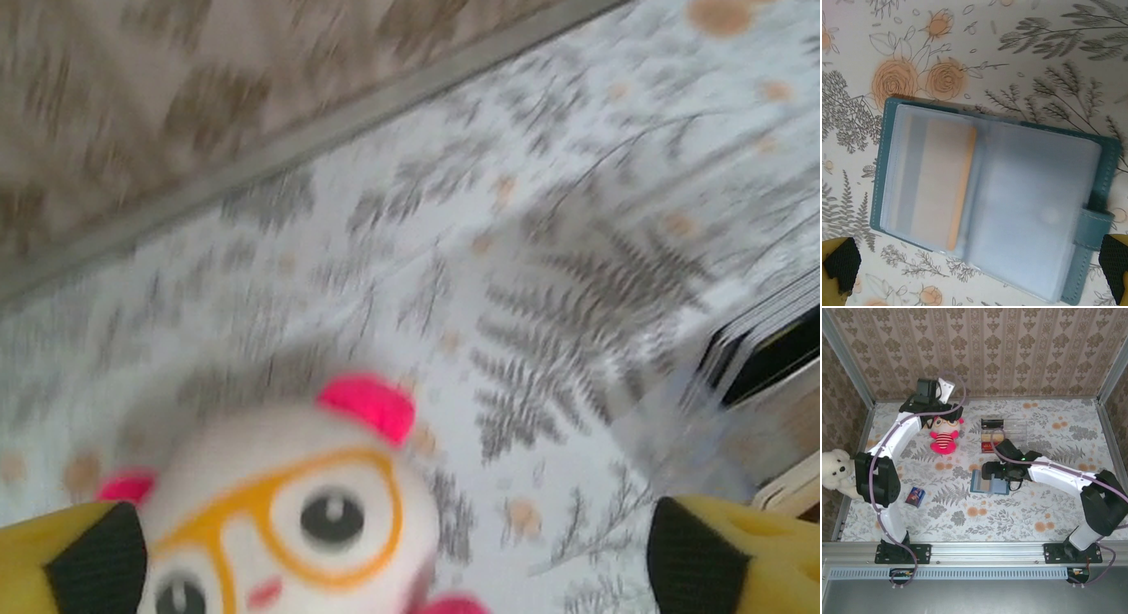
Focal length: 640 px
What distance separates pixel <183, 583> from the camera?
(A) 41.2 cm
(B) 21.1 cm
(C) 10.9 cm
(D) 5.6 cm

B

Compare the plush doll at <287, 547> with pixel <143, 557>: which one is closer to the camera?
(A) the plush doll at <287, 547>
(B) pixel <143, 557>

B

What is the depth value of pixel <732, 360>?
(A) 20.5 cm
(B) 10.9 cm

A

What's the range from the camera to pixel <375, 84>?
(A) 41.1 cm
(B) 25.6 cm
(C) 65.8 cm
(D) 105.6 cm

A

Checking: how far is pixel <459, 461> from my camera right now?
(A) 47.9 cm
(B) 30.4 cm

B

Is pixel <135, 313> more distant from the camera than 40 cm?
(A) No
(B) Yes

A

